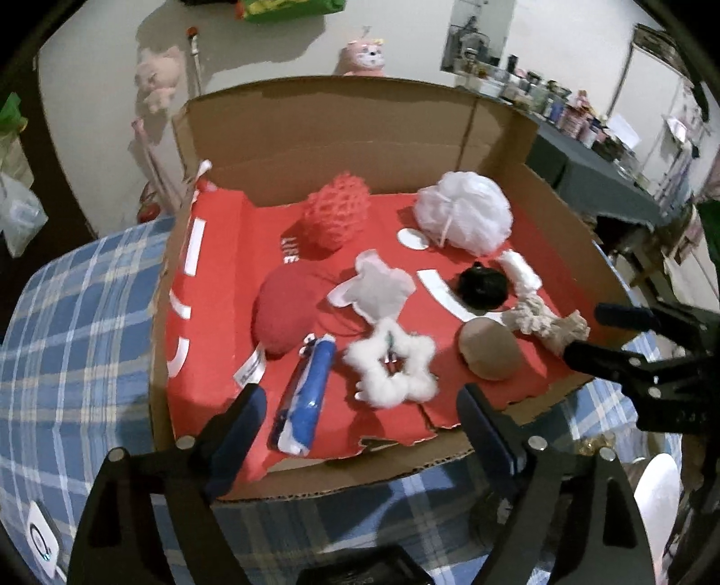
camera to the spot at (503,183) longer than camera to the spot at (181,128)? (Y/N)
Y
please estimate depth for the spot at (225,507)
126 mm
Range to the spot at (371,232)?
258 mm
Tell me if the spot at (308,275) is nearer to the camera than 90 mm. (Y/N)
N
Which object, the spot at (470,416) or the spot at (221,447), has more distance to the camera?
the spot at (470,416)
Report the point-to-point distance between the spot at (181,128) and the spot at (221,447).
229 mm
